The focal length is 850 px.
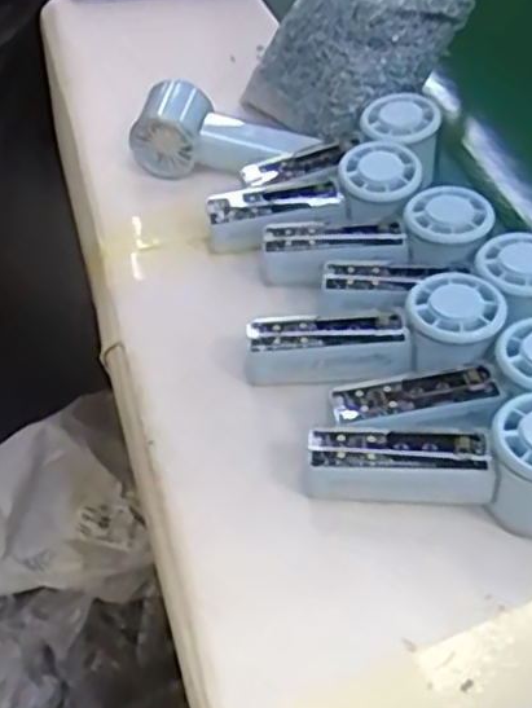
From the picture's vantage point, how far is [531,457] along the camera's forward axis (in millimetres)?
421

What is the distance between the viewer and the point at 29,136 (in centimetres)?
89.8

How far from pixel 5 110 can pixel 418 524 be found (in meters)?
0.67

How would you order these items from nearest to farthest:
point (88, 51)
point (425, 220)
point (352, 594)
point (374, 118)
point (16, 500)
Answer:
1. point (352, 594)
2. point (425, 220)
3. point (374, 118)
4. point (88, 51)
5. point (16, 500)

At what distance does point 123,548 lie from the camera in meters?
1.20

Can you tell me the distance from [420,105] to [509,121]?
60.2cm

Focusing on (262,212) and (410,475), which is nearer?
(410,475)

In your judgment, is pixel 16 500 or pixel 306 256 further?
pixel 16 500

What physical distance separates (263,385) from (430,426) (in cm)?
11.0

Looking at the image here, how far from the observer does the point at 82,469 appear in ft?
4.01

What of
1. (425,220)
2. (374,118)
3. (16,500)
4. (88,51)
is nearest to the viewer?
(425,220)

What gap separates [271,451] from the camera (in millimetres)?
500

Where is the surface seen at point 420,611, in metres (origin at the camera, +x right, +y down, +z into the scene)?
(0.077, 0.129, 0.427)

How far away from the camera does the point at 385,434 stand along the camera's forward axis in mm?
458

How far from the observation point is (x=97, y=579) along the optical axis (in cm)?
119.0

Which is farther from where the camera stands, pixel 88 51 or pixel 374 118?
pixel 88 51

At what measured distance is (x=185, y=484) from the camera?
485 millimetres

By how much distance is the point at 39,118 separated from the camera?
0.89 meters

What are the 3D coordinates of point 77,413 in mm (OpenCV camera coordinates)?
(-278, 88, 1246)

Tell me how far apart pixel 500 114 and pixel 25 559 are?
2.943 ft

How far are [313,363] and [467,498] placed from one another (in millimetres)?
120

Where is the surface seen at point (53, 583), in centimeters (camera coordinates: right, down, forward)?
(-29.9, 32.3, 118.9)

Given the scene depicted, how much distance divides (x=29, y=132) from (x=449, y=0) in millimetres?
469
